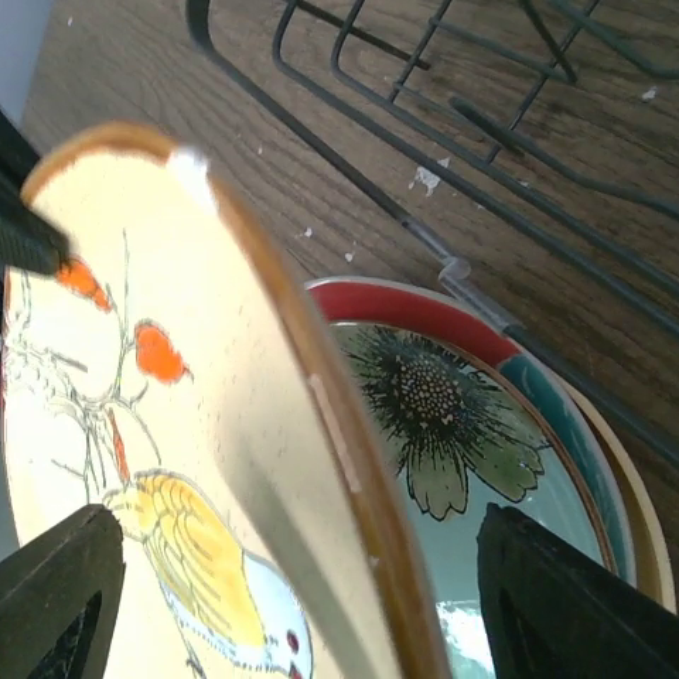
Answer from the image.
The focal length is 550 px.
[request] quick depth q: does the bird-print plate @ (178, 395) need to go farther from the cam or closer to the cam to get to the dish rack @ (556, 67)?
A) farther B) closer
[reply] A
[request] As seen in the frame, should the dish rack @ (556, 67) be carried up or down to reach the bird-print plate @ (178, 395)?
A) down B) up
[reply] A
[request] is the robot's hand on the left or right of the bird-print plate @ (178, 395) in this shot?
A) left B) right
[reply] B
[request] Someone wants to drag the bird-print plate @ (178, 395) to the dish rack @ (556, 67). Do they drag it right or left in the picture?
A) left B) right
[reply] B
